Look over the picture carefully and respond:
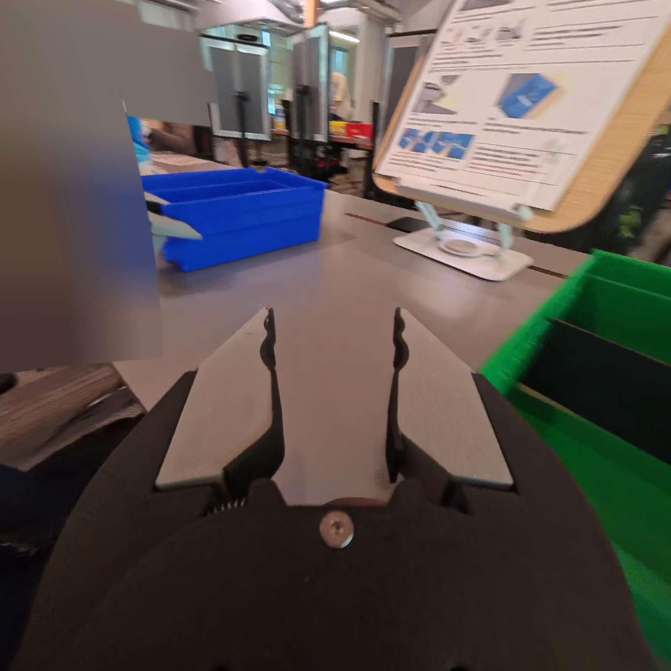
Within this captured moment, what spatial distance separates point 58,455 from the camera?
0.381 m

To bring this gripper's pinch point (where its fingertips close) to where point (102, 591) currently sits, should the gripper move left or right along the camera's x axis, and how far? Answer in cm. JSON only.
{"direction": "left", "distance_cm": 3.7}

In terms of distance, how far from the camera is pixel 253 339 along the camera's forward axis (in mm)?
106

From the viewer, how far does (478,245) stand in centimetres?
57.3

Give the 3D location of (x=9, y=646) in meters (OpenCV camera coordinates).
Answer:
(-0.188, 0.179, 0.162)

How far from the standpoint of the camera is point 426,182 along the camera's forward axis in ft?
1.465

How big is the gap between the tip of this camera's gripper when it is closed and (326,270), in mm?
326

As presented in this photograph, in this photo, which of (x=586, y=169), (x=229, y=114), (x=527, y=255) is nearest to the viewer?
(x=586, y=169)

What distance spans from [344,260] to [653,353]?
0.406 m

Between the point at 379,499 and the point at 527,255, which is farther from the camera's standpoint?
the point at 527,255

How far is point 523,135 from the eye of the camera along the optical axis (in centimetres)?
37.6

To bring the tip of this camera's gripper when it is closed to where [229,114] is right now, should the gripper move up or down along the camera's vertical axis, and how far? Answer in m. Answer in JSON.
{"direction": "up", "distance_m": 0.936}

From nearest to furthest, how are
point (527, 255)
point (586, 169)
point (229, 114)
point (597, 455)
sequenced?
point (597, 455)
point (586, 169)
point (527, 255)
point (229, 114)

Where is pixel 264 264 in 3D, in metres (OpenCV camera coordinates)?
(-0.119, -0.119, 0.472)

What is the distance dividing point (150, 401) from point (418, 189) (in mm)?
453

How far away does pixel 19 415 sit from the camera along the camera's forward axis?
108.2 cm

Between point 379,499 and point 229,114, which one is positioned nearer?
point 379,499

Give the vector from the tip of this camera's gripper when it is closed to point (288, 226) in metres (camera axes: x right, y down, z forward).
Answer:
(-0.082, -0.178, 0.345)

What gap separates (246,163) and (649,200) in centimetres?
190.6

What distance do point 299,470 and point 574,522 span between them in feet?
0.584

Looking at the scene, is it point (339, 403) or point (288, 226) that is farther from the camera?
point (288, 226)

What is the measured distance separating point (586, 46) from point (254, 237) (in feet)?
1.618

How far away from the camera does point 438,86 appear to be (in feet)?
1.462

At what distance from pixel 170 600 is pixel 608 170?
0.504 m

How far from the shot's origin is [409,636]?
0.039 metres

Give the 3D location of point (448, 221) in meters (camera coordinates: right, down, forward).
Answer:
(0.286, -0.287, 0.711)

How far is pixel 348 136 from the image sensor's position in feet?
9.223
